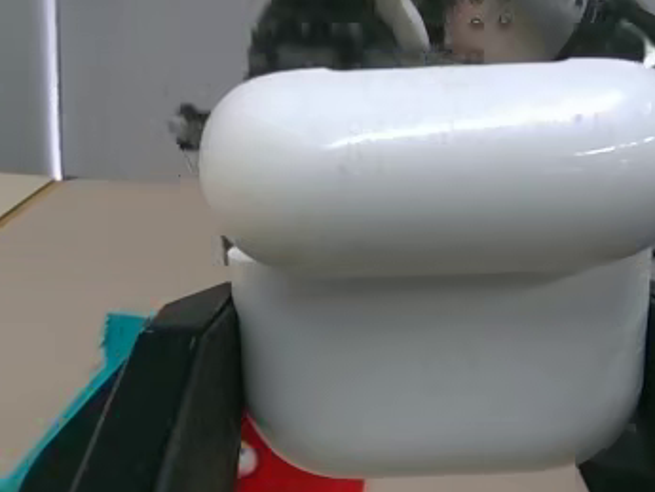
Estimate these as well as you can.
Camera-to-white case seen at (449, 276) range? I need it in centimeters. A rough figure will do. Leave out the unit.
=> 8
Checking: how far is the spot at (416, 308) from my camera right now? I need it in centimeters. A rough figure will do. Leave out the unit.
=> 9
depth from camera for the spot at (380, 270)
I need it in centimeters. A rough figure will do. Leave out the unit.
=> 8
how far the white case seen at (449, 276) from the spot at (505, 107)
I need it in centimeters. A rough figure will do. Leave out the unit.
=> 2
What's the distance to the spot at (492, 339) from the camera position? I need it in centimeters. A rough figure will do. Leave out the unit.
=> 9
